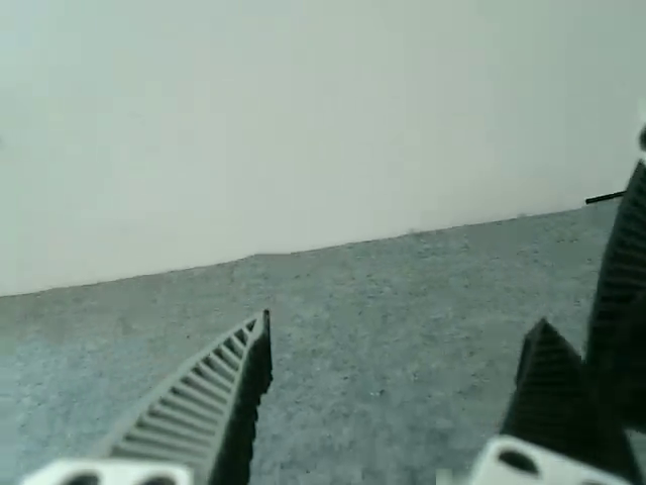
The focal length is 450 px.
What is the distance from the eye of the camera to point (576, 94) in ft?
1.531

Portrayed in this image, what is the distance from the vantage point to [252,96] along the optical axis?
458 mm

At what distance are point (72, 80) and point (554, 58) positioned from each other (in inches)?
18.62

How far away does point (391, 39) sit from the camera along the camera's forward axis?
437 mm

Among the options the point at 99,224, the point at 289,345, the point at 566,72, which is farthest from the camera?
the point at 99,224

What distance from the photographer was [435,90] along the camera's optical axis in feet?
1.513

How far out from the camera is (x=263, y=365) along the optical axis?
111 mm

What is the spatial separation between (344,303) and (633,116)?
363mm

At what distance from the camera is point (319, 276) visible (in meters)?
0.482

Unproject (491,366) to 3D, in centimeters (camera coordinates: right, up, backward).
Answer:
(12.6, -9.1, -33.9)

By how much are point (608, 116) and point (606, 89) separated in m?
0.029

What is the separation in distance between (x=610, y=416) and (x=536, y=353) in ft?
0.068

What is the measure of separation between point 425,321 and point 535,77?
0.273m

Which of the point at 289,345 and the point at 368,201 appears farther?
the point at 368,201

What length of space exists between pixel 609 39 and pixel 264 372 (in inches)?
19.58

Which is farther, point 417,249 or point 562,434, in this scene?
point 417,249

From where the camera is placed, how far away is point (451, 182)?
507 millimetres

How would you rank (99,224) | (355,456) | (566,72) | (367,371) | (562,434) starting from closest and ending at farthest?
1. (562,434)
2. (355,456)
3. (367,371)
4. (566,72)
5. (99,224)

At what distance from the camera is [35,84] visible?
0.446 meters

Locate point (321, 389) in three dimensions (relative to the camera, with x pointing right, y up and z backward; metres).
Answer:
(0.001, -0.111, -0.347)

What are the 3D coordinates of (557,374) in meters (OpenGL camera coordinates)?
(0.049, -0.027, -0.094)

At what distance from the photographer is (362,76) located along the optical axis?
45.2 cm

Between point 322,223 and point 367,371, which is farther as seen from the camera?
point 322,223
